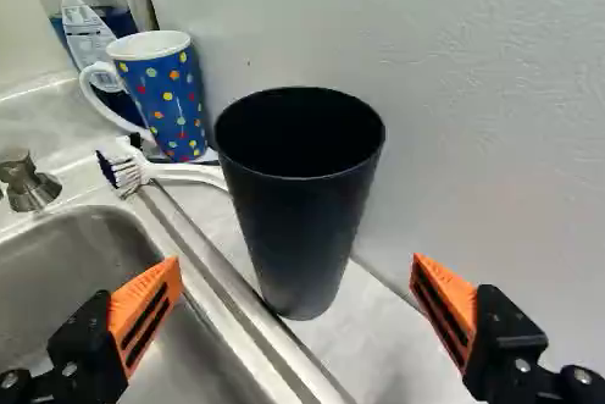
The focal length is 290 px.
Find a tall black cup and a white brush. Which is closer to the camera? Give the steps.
Tall black cup: at (300, 215), depth: about 14.5 cm
White brush: at (175, 170), depth: about 34.3 cm
Comparison: 14.5 < 34.3
Answer: tall black cup
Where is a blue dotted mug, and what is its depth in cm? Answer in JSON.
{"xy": [165, 93], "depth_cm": 32.3}
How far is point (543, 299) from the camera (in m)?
0.163
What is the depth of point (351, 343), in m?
0.232
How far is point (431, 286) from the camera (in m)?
0.154
